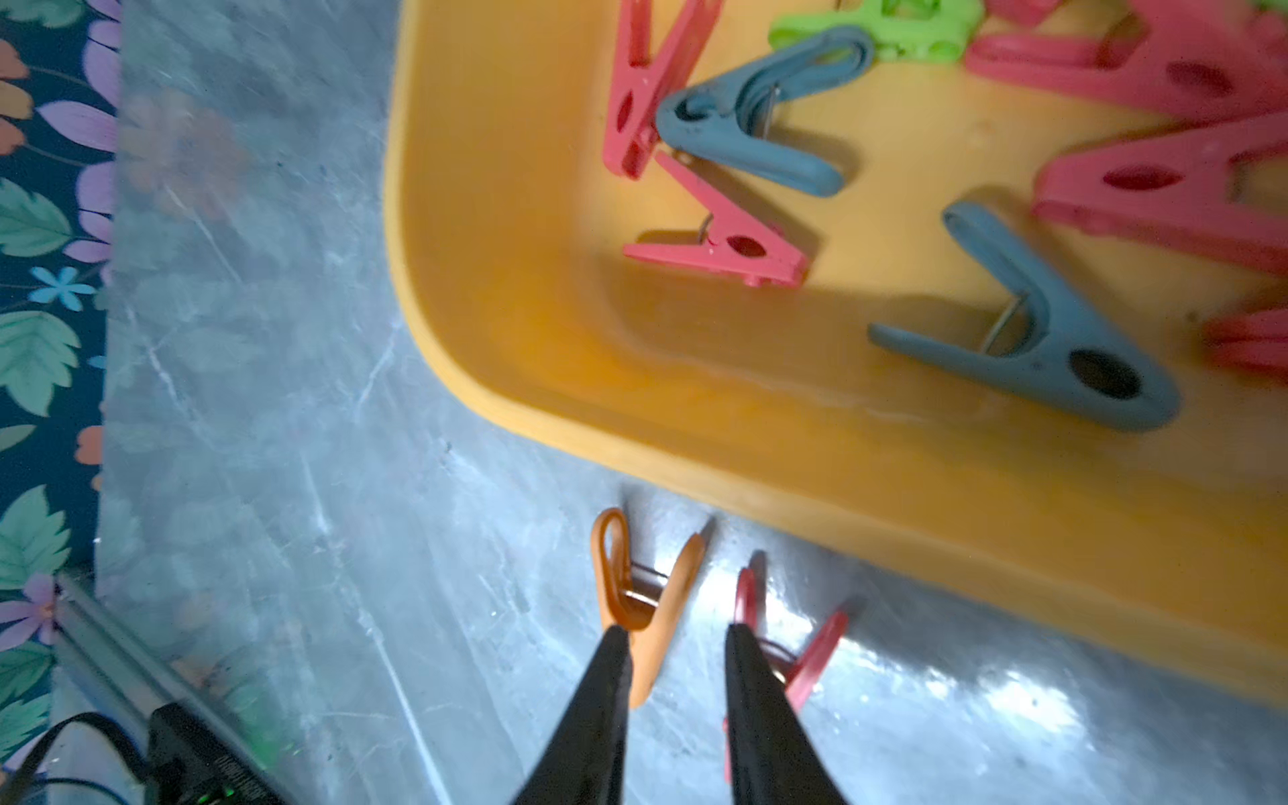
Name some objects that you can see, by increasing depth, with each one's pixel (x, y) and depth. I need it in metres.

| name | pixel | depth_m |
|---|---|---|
| blue clothespin | [1070, 358] | 0.094 |
| red clothespin | [804, 673] | 0.120 |
| blue clothespin | [719, 119] | 0.121 |
| red clothespin | [732, 241] | 0.125 |
| red clothespin | [639, 83] | 0.135 |
| orange clothespin | [651, 626] | 0.135 |

